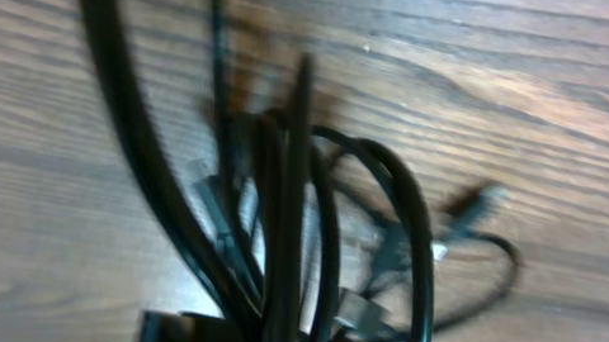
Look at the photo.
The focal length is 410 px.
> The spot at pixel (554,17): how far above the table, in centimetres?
It's 0.0 centimetres up.
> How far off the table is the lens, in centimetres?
The camera is at 14.2 centimetres.
